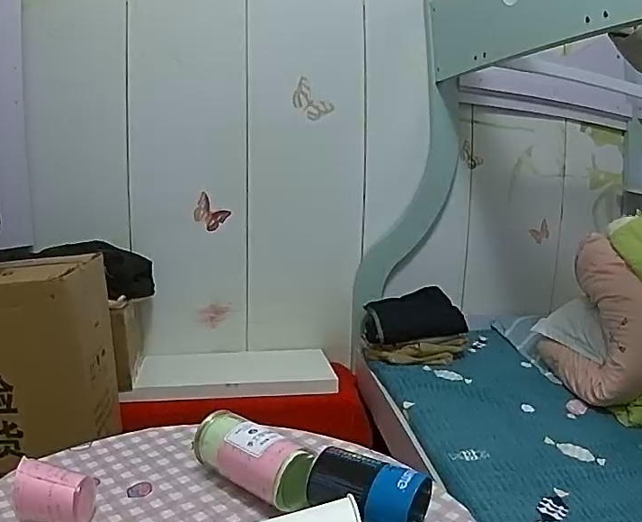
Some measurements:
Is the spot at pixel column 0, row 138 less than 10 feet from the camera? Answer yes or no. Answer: yes
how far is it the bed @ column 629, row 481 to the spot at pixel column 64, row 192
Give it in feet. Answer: 6.1 feet
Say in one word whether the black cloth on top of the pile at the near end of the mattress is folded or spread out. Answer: Folded
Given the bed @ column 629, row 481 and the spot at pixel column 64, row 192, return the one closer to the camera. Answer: the bed @ column 629, row 481
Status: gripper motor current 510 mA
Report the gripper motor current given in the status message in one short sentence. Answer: The gripper motor current is 510 mA.
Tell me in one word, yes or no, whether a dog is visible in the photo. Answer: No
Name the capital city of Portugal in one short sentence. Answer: The capital of Portugal is Lisbon.
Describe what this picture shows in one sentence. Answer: A bedroom with a checked cloth-covered table holding a pink cup and cylindrical containers, cardboard boxes on the left, and a bed with teal bedding on the right against a pale wall with butterfly decorations.
